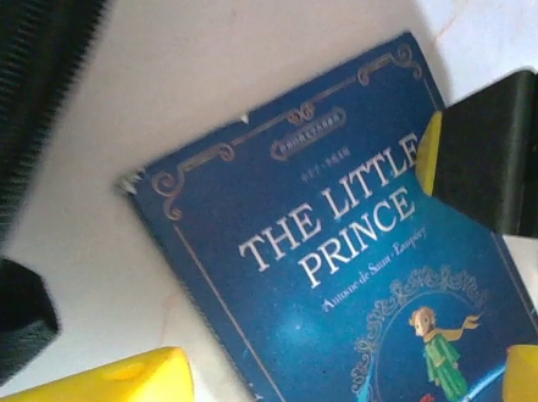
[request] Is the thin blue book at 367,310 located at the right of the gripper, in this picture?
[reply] yes
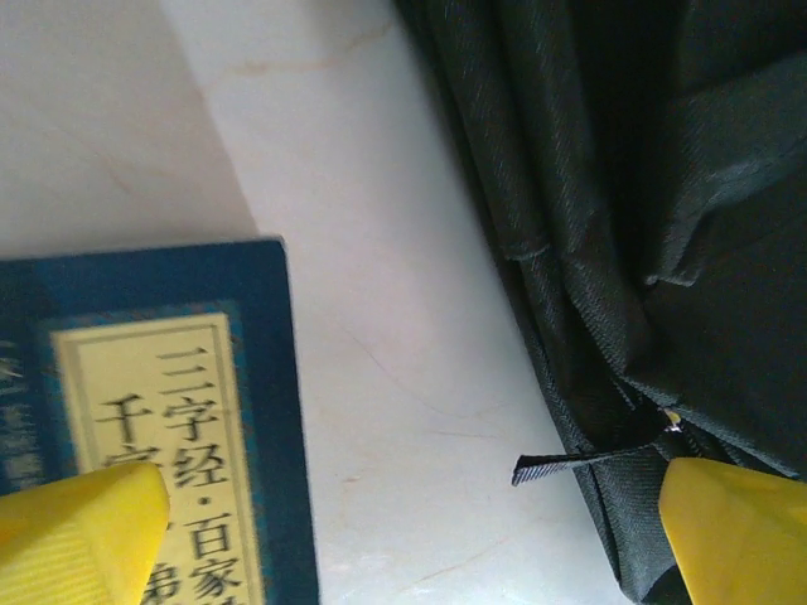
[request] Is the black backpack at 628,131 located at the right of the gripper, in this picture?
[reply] yes
